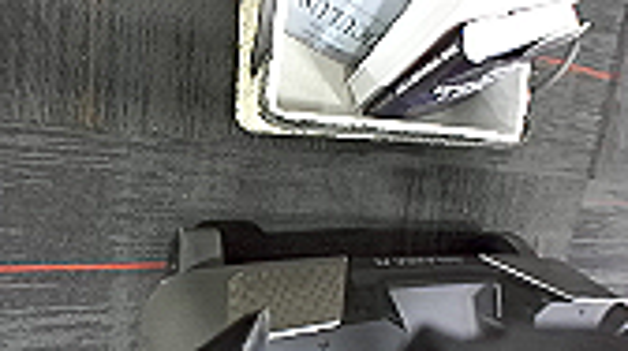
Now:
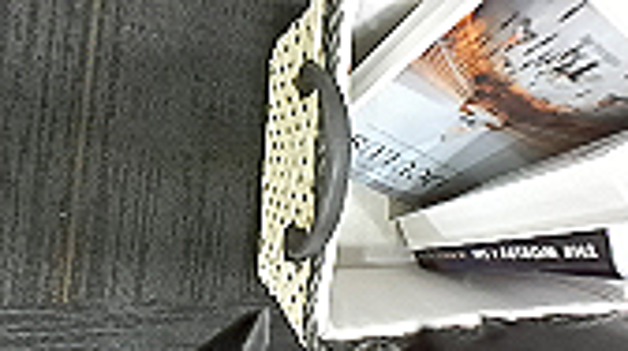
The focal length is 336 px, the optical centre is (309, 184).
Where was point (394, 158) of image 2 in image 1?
[338, 15]
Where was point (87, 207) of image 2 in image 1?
[101, 52]
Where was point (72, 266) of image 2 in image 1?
[93, 99]
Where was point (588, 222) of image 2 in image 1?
[448, 22]
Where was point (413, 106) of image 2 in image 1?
out of view
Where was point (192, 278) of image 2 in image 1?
[185, 118]
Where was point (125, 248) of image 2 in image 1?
[131, 88]
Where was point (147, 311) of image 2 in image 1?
[151, 141]
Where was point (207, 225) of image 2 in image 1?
[195, 77]
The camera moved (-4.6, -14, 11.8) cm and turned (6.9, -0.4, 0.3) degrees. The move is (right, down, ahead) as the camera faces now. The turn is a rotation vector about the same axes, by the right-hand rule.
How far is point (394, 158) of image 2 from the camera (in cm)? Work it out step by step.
Match in image 1: (338, 15)
Lens distortion: small
Without the rotation = (338, 15) rotated by (-6.9, 0.4, -0.3) degrees = (338, 63)
Disparity in y = 63 - 158 = -95 px
Pixels from centre = 63 - 184 = -121 px
Depth = (focal length * move down - pixels from centre * move ahead) / disparity = (336 * (-14) - (-121) * 11.8) / (-95) = (-4704 - (-1427.8)) / (-95) = -3276.2 / (-95) = 34.5 cm
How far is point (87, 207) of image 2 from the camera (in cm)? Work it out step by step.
Match in image 1: (101, 52)
Lens distortion: small
Without the rotation = (101, 52) rotated by (-6.9, 0.4, -0.3) degrees = (112, 98)
Disparity in y = 98 - 207 = -109 px
Pixels from centre = 98 - 184 = -86 px
Depth = (focal length * move down - pixels from centre * move ahead) / disparity = (336 * (-14) - (-86) * 11.8) / (-109) = (-4704 - (-1014.8)) / (-109) = -3689.2 / (-109) = 33.8 cm
